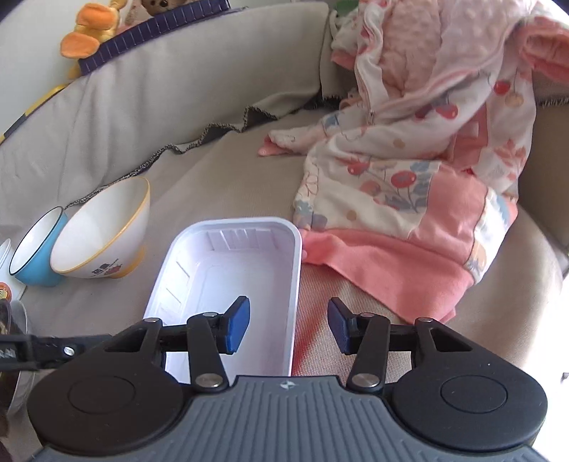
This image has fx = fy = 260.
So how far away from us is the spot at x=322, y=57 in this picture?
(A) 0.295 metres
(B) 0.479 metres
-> (B)
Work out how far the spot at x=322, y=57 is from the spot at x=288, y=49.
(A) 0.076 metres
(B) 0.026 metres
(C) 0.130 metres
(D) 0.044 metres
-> (A)
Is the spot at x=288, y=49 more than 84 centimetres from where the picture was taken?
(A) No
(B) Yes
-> (A)
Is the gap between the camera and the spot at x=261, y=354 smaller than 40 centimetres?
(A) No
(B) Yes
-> (B)
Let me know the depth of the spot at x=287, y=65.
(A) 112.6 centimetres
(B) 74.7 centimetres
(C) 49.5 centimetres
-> (C)
